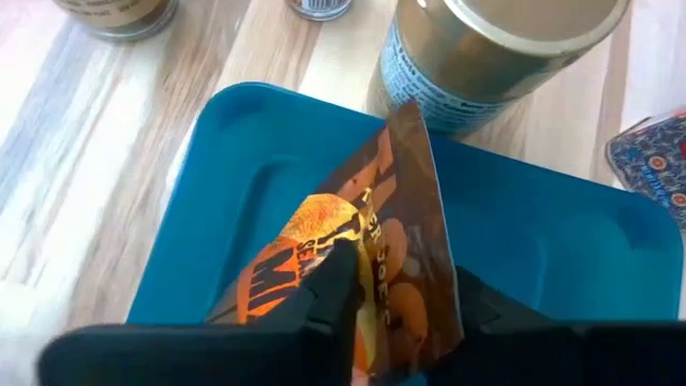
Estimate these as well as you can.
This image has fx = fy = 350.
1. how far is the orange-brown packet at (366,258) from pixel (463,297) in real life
It's about 1.3 inches.
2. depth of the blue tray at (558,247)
Maybe 7.6 inches.
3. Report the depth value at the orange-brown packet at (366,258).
I'd say 3.7 inches.
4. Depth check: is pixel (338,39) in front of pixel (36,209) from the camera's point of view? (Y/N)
N
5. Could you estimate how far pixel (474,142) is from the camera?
Pixel (474,142) sits about 8.6 inches away.
